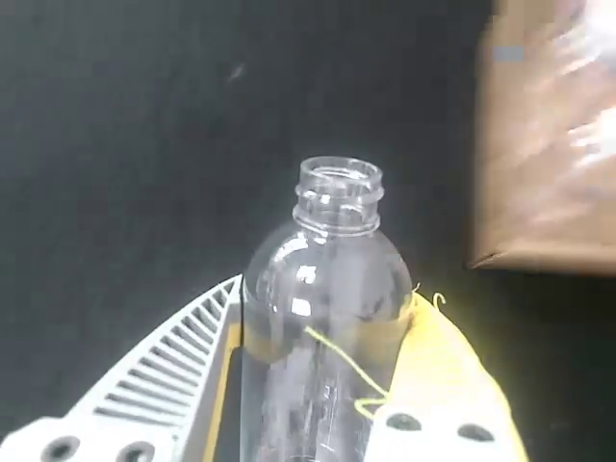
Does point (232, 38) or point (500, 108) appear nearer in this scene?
point (500, 108)

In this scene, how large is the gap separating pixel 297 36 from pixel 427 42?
9.2 centimetres

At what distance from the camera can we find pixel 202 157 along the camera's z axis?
31.5cm

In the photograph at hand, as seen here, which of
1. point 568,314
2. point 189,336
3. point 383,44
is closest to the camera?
point 189,336

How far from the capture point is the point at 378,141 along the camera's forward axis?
29.3 cm

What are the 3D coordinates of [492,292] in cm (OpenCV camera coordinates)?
(11.7, 4.0, 26.1)

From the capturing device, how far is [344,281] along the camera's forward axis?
10.8cm

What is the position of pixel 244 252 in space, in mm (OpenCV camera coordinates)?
(-34, 18, 292)

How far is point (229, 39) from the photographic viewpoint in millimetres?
332

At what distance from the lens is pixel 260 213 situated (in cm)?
29.7

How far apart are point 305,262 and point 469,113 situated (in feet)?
0.730

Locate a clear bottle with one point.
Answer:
[322, 278]

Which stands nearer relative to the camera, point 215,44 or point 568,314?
point 568,314

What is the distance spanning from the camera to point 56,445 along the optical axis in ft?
0.236

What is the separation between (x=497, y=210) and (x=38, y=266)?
314 millimetres

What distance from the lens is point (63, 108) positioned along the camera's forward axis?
13.79 inches

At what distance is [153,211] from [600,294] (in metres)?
0.288

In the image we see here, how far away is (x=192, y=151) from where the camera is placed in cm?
31.8
